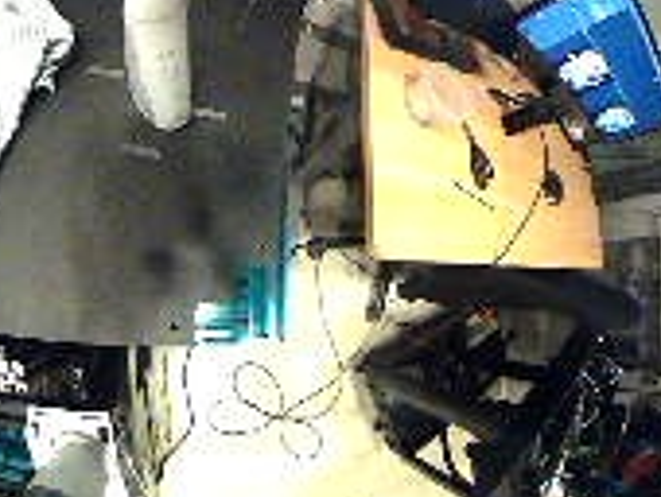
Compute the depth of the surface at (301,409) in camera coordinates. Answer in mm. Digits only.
1120
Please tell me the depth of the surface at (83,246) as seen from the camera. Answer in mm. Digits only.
260
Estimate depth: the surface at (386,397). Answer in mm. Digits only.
1031
